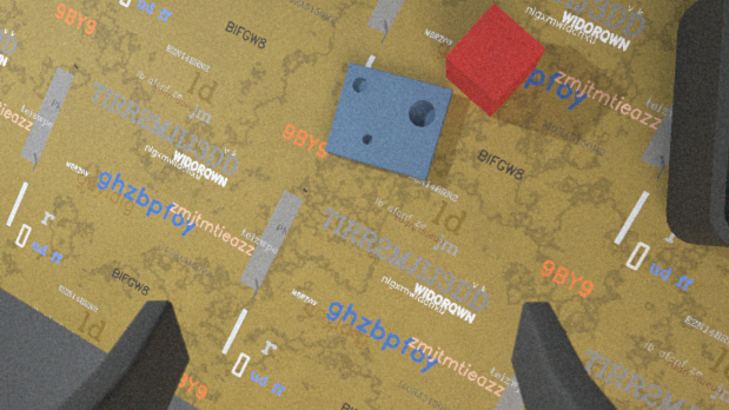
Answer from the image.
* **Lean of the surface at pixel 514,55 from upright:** 90°
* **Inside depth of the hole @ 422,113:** 0.8 centimeters
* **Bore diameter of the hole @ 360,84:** 1.0 centimeters
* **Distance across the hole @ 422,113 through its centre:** 1.7 centimeters
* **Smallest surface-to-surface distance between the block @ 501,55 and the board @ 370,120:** 0.4 centimeters
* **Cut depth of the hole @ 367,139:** 0.4 centimeters
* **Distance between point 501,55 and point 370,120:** 8.6 centimeters
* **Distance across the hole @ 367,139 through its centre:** 0.7 centimeters
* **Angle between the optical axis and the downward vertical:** 10°
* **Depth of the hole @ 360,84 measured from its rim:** 0.3 centimeters
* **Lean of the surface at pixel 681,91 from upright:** 0°
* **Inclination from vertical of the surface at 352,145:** 90°
